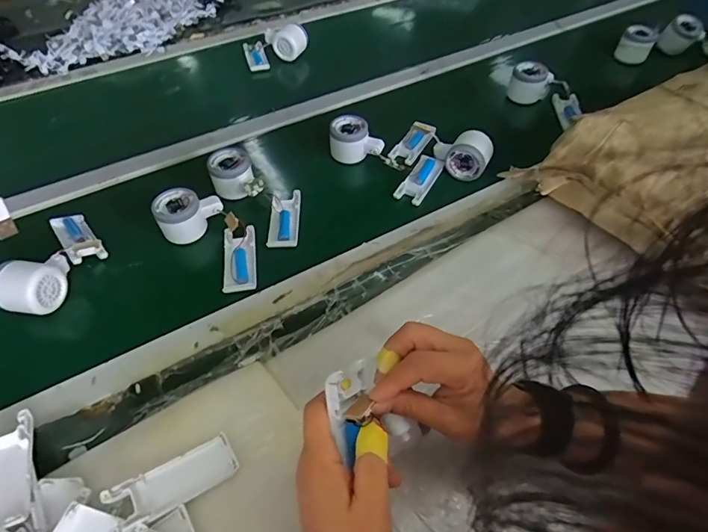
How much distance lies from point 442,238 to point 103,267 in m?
0.45

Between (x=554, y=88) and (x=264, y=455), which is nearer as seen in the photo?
(x=264, y=455)

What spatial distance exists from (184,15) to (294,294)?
0.81m

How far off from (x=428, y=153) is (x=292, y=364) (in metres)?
0.40

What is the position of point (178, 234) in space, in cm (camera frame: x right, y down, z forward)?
(-23.5, -4.1, 57.5)

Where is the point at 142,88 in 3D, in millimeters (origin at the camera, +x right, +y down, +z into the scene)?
(-392, -329, 796)

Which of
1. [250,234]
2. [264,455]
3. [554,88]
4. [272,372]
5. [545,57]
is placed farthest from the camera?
[545,57]

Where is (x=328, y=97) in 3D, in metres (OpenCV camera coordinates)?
(-0.046, -0.308, 0.787)

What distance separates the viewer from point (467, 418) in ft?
1.02

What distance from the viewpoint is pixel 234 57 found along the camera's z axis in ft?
2.81

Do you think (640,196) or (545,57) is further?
(545,57)

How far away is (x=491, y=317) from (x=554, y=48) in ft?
2.42

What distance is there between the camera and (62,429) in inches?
16.47

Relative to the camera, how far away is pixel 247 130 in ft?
2.38

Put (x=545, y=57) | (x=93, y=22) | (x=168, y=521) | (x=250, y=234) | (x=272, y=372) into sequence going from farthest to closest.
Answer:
(x=545, y=57)
(x=93, y=22)
(x=250, y=234)
(x=272, y=372)
(x=168, y=521)

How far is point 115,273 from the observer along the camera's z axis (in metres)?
0.57

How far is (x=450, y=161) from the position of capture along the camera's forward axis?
637 mm

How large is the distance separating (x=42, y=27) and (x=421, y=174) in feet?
3.23

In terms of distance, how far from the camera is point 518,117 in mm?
787

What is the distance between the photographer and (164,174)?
2.179 feet

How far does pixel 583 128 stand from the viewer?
1.656 ft

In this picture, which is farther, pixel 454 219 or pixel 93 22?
pixel 93 22

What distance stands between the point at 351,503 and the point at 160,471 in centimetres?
20.3
